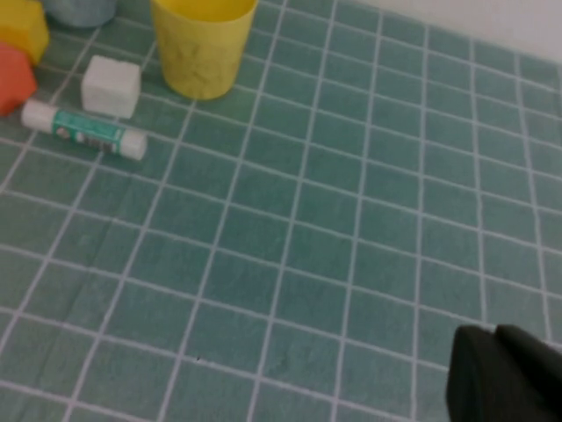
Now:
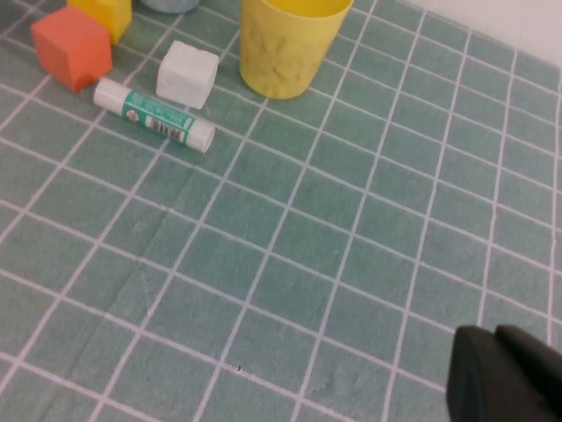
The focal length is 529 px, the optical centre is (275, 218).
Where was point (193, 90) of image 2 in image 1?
[119, 101]
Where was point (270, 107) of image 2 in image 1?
[199, 108]
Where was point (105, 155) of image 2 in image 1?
[42, 174]
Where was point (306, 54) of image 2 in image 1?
[225, 54]
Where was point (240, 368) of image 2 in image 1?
[199, 358]
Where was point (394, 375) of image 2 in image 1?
[344, 345]
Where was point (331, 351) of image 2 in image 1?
[283, 331]
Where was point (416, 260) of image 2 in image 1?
[354, 237]
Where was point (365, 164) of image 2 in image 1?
[297, 153]
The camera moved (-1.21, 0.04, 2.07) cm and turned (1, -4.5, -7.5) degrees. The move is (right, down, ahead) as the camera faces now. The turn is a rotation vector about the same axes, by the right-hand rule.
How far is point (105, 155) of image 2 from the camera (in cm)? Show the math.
In image 1: (42, 174)
Lens distortion: small
Without the rotation = (42, 174) rotated by (-1, 4.5, 7.5) degrees = (97, 158)
Shift in x = 97 - 105 = -8 px, too small to triangulate
Depth ~ 36.4 cm
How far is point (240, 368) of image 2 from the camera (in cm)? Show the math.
In image 1: (199, 358)
Lens distortion: small
Without the rotation = (199, 358) rotated by (-1, 4.5, 7.5) degrees = (223, 358)
Shift in x = 223 - 240 = -17 px
Pixels from centre = 223 - 275 = -52 px
Depth = (focal length * move right - pixels from centre * move ahead) / shift = (529 * (-1.21) - (-52) * 2.07) / (-17) = (-640.09 - (-107.64)) / (-17) = -532.45 / (-17) = 31.3 cm
